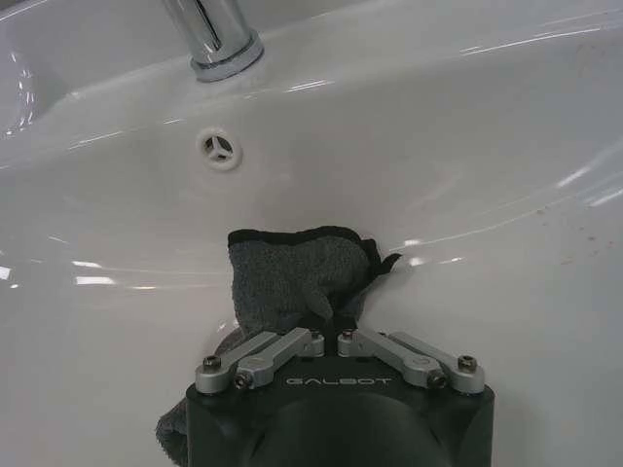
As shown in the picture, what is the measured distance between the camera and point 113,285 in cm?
30.8

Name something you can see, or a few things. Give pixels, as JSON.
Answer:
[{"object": "black towel", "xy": [293, 277]}, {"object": "tap", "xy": [219, 33]}]

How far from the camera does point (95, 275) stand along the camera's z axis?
31.1cm

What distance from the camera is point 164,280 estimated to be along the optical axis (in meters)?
0.298
